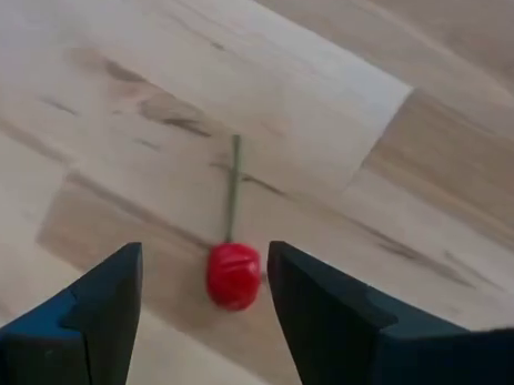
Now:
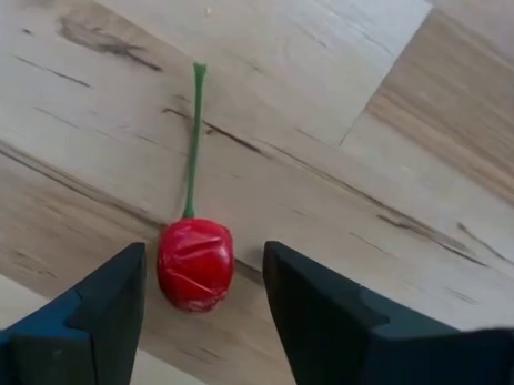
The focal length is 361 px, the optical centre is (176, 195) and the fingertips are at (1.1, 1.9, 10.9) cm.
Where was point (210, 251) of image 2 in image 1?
[245, 266]
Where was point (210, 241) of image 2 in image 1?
[245, 259]
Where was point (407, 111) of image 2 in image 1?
[397, 164]
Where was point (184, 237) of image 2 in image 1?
[226, 256]
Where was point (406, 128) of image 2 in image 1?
[397, 177]
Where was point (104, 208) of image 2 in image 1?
[169, 233]
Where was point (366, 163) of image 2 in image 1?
[366, 203]
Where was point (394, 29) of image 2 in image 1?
[382, 104]
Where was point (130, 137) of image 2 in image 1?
[187, 183]
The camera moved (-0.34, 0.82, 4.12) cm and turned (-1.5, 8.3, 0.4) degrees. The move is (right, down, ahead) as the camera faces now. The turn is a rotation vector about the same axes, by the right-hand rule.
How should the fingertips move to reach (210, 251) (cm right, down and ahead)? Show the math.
Match in image 1: (245, 266)
Lens distortion: small
Without the rotation = (245, 266) rotated by (1.5, -8.3, -0.4) degrees = (192, 255)
Shift in x = 192 - 210 = -18 px
Pixels from centre = 192 - 176 = 16 px
Depth = (focal length * move right - pixels from centre * move ahead) / shift = (361 * (-0.34) - 16 * 4.12) / (-18) = (-122.74 - 65.92) / (-18) = -188.66 / (-18) = 10.5 cm
Right of the camera = (x - centre x) * depth / focal length = (210 - 176) * 10.5 / 361 = 1.0 cm
Down from the camera = (y - centre y) * depth / focal length = (251 - 195) * 10.5 / 361 = 1.6 cm
From the fingertips = (right, down, depth) - fingertips = (1.0, 1.6, 10.5) - (1.1, 1.9, 10.9) = (-0.1, -0.3, -0.4) cm
If I closed now, would that point be between the fingertips? yes
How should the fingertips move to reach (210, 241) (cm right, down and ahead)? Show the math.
Match in image 1: (245, 259)
Lens distortion: small
Without the rotation = (245, 259) rotated by (1.5, -8.3, -0.4) degrees = (192, 248)
Shift in x = 192 - 210 = -18 px
Pixels from centre = 192 - 176 = 16 px
Depth = (focal length * move right - pixels from centre * move ahead) / shift = (361 * (-0.34) - 16 * 4.12) / (-18) = (-122.74 - 65.92) / (-18) = -188.66 / (-18) = 10.5 cm
Right of the camera = (x - centre x) * depth / focal length = (210 - 176) * 10.5 / 361 = 1.0 cm
Down from the camera = (y - centre y) * depth / focal length = (241 - 195) * 10.5 / 361 = 1.3 cm
From the fingertips = (right, down, depth) - fingertips = (1.0, 1.3, 10.5) - (1.1, 1.9, 10.9) = (-0.1, -0.6, -0.4) cm
If I closed now, would that point be between the fingertips? yes
